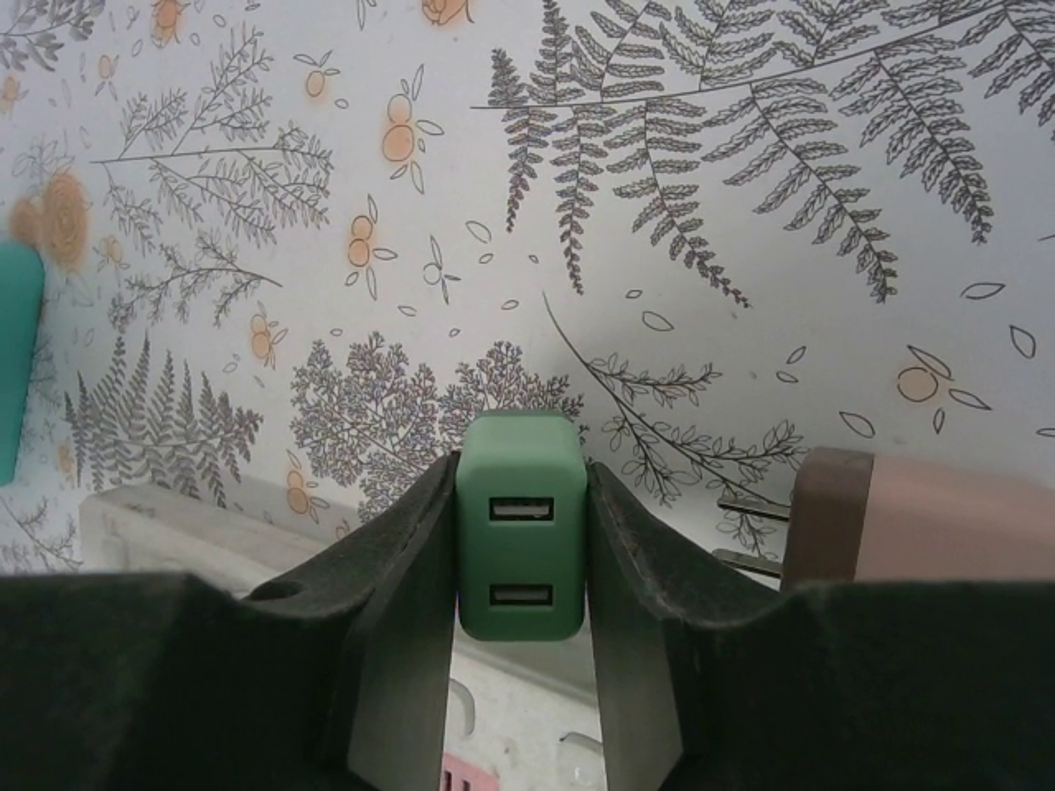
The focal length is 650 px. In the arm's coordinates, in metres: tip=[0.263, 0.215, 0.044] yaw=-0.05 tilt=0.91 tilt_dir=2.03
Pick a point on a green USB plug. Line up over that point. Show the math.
Green USB plug: at (523, 524)
Where the gripper would land: (589, 452)
Error right in the image ≈ 0.014 m (measured parallel to the ground, though from here the point appears left of the landing spot)
Error up in the image ≈ -0.004 m
Image right, in the arm's axes = (cos(yaw), sin(yaw)) = (cos(-0.05), sin(-0.05)) = (0.999, -0.050)
Image up, in the arm's axes = (-sin(yaw), cos(yaw)) = (0.050, 0.999)
Move = error right · image right + error up · image up = 0.014 · (0.999, -0.050) + (-0.004) · (0.050, 0.999) = (0.014, -0.005) m
Goal = tip + move = (0.263, 0.215) + (0.014, -0.005) = (0.277, 0.210) m
Distance to move = √(0.014² + (-0.005)²) = 0.015 m
Already lined up (within 0.02 m)? 0.015 < 0.02, so yes
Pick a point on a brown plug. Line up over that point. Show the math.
Brown plug: at (874, 519)
Where the gripper would land: (589, 452)
Error right in the image ≈ 0.072 m
Error up in the image ≈ -0.001 m
Image right, in the arm's axes = (cos(yaw), sin(yaw)) = (cos(-0.05), sin(-0.05)) = (0.999, -0.050)
Image up, in the arm's axes = (-sin(yaw), cos(yaw)) = (0.050, 0.999)
Move = error right · image right + error up · image up = 0.072 · (0.999, -0.050) + (-0.001) · (0.050, 0.999) = (0.072, -0.005) m
Goal = tip + move = (0.263, 0.215) + (0.072, -0.005) = (0.335, 0.210) m
Distance to move = √(0.072² + (-0.005)²) = 0.072 m
Already lined up (within 0.02 m)? 0.072 ≥ 0.02, so no
